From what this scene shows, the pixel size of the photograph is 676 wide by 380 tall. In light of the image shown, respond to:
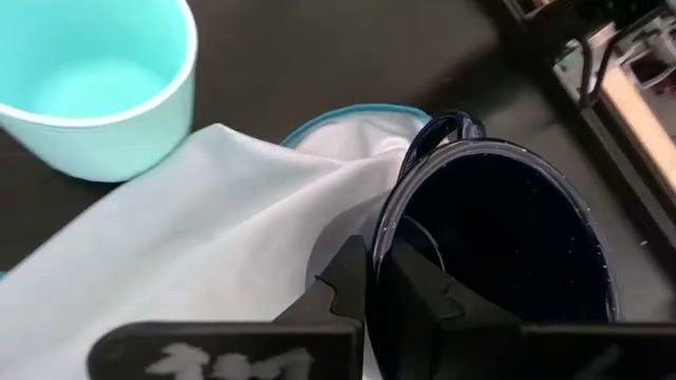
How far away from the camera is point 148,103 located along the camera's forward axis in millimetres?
133

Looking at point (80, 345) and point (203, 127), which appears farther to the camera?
point (203, 127)

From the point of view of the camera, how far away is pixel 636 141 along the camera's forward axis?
17.70 inches

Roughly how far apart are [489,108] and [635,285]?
255mm

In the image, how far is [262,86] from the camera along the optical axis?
25.7 centimetres

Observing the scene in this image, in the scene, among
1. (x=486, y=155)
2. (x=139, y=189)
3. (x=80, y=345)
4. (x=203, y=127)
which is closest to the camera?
(x=486, y=155)

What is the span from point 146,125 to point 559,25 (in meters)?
0.42

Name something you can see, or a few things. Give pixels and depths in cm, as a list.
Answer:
- turquoise cup [100, 84]: 19.8 cm

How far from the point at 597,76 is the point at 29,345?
53.2 centimetres

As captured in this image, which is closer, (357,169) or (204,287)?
(204,287)

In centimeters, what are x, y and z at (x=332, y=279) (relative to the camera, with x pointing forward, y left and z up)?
(7.3, 0.2, -1.9)

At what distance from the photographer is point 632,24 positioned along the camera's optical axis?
0.34 meters

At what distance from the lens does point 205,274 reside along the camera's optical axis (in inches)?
6.63

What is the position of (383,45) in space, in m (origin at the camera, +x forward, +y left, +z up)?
(0.321, -0.040, 0.136)

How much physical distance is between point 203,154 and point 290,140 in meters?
0.07

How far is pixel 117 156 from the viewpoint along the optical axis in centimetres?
15.8

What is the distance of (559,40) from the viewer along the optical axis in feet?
1.26

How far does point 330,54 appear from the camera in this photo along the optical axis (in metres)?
0.29
